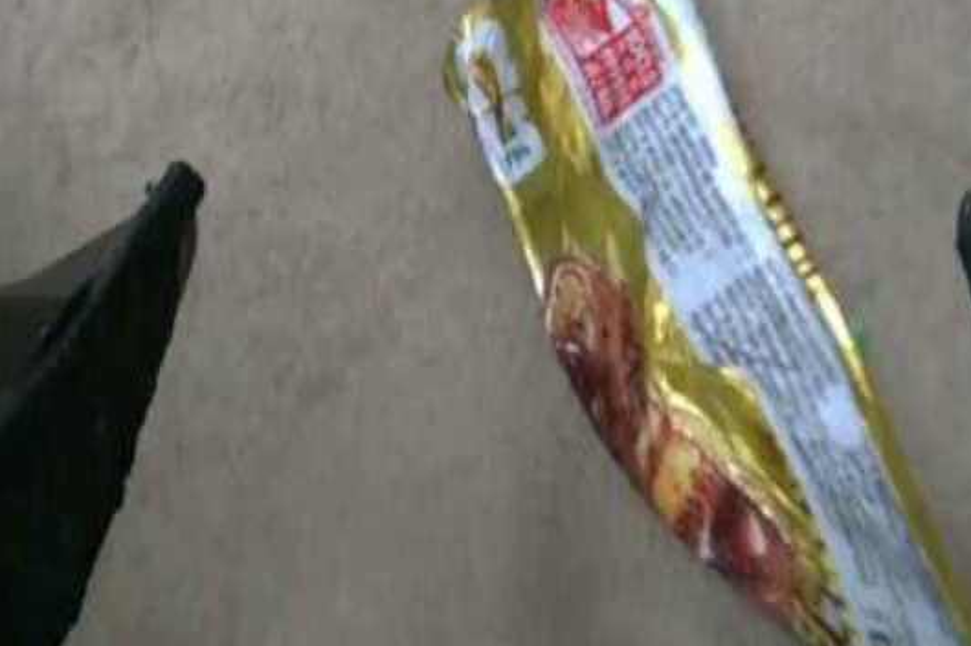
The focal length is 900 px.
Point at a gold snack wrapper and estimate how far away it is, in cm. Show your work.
Pixel: (687, 364)
Edge pixels: (600, 436), (845, 319)
Span in the image = √((845 − 600)² + (436 − 319)²) = 272 px
Actual span ≈ 6.9 cm
Distance = focal length × actual span ÷ span in the image = 900 × 6.9 ÷ 272 = 22.8 cm
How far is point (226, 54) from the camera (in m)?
0.283
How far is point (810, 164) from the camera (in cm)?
25.2
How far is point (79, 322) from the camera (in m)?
0.093
